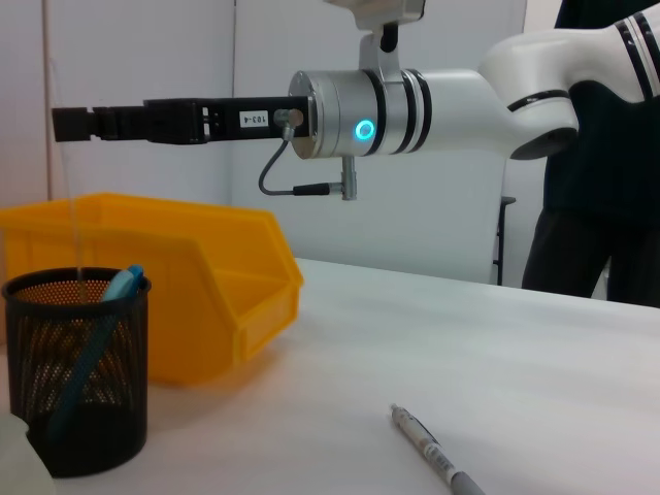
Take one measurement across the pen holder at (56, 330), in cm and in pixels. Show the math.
True span: about 12.8 cm
Opposite edges: (76, 272), (76, 475)
Span in pixels = 475 - 272 = 203 px
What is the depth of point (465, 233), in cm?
87.3
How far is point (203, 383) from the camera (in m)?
0.495
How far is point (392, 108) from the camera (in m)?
0.404
